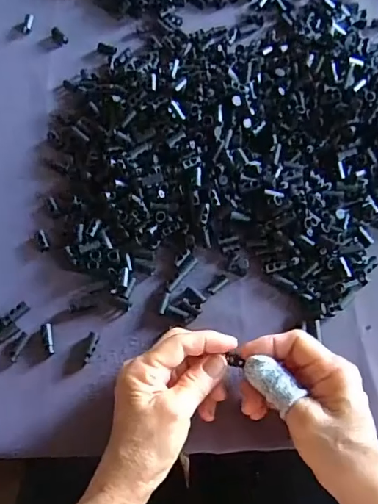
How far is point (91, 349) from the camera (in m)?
0.374
